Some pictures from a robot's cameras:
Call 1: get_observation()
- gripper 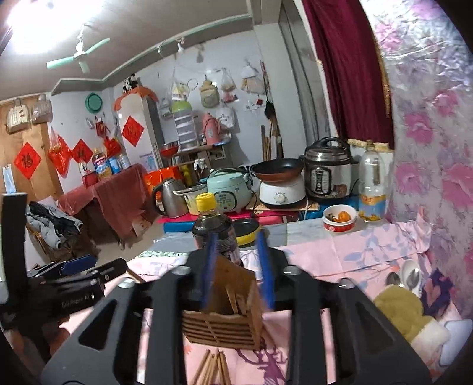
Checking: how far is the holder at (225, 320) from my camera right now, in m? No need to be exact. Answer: 0.2 meters
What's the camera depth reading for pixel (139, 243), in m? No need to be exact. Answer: 1.7 meters
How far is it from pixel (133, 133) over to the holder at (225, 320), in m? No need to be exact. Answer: 2.6 meters
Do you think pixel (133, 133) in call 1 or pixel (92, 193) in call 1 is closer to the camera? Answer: pixel (92, 193) in call 1
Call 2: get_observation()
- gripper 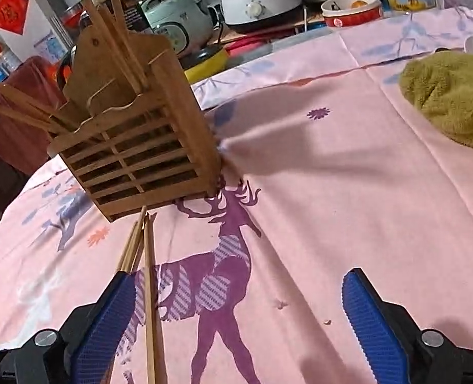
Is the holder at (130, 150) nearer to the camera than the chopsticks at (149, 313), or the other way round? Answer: the chopsticks
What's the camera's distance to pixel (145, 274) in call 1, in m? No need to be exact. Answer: 0.5 meters
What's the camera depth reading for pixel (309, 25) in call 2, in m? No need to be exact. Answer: 0.7 meters
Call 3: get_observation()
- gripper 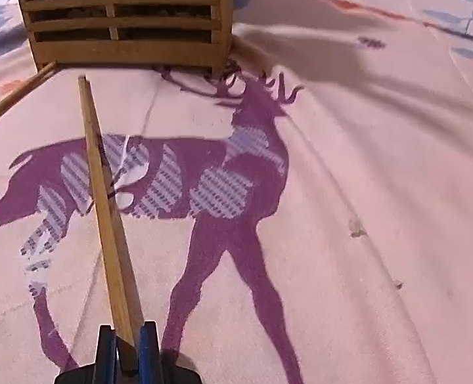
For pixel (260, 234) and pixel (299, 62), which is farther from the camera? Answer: pixel (299, 62)
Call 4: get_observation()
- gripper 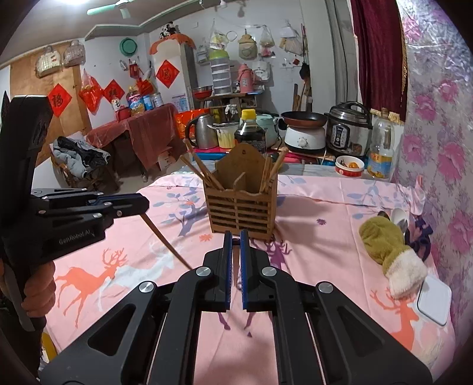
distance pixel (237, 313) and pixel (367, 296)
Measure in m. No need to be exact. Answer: 0.2 meters
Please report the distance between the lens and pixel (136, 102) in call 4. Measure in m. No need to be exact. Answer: 1.5 meters
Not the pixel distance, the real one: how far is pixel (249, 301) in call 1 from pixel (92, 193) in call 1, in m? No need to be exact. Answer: 1.7 meters
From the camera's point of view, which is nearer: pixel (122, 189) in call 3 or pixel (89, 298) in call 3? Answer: pixel (89, 298) in call 3
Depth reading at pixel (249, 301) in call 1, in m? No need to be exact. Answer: 0.2 meters
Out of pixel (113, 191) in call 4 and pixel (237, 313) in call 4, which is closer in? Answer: pixel (237, 313) in call 4
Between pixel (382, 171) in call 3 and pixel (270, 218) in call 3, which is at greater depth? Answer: pixel (382, 171) in call 3
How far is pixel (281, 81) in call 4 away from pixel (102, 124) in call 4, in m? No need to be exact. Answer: 2.5 meters
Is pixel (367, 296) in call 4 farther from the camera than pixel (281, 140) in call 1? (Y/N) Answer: N
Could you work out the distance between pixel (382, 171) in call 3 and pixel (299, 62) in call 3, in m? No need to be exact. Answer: 0.1 meters
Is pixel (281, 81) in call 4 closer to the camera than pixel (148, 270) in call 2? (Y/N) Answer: N
